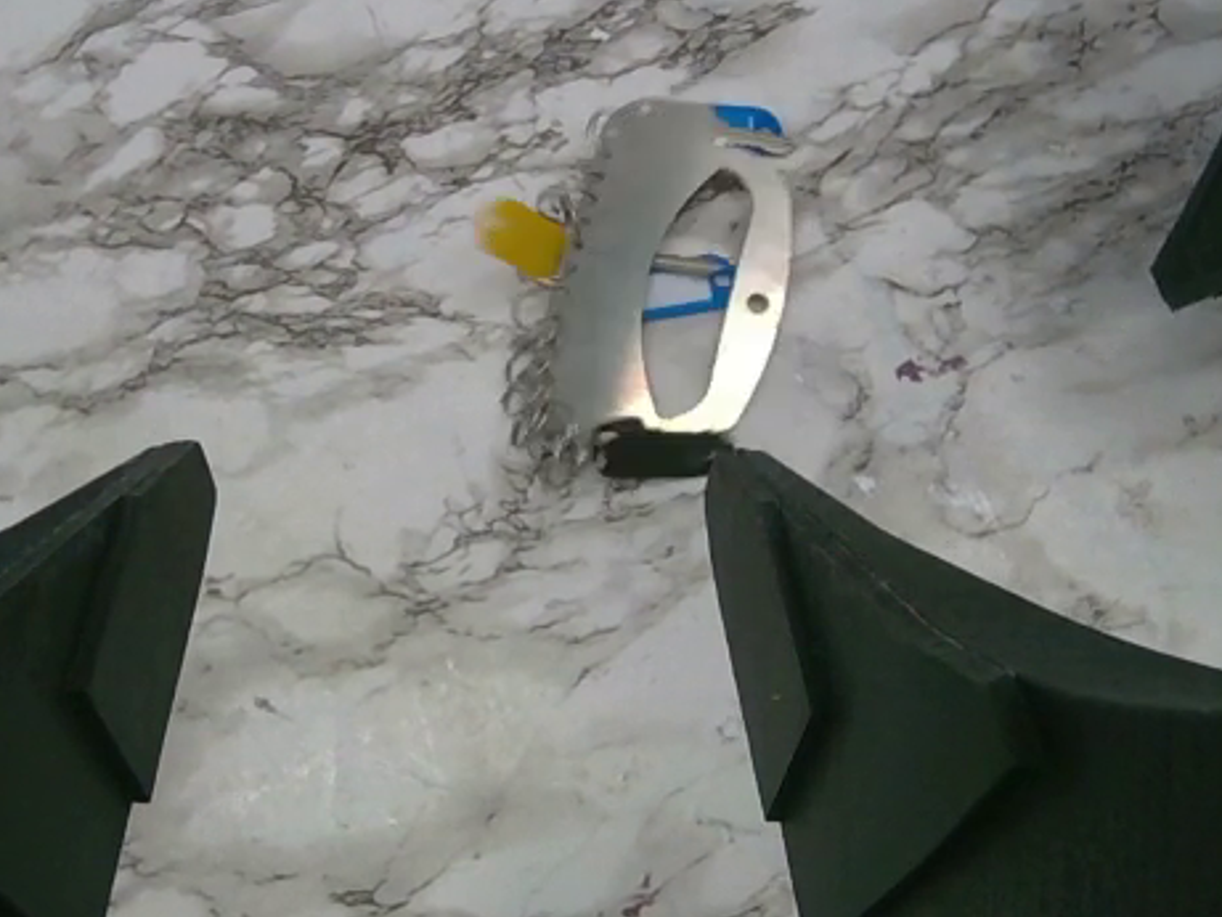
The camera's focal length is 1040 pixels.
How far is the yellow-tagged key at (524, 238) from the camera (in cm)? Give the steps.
True span ≈ 4.1 cm
Edges: (477, 214), (564, 260)
Apparent span = √((564 − 477)² + (260 − 214)²) = 98 px
Distance from the camera = focal length × true span / apparent span = 1040 × 4.1 / 98 = 43.5 cm
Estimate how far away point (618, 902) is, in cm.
31.5
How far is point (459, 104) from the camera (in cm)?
45.0
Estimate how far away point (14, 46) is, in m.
0.50
